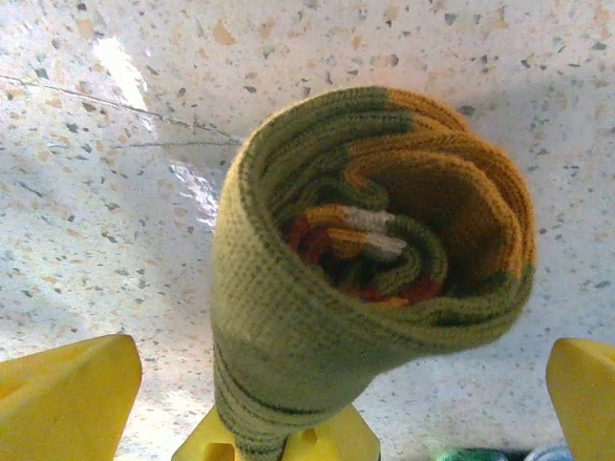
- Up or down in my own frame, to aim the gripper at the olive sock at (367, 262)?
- Up.
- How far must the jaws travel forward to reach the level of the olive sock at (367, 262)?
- Roughly 0.8 cm.
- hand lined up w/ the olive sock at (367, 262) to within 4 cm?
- Yes.
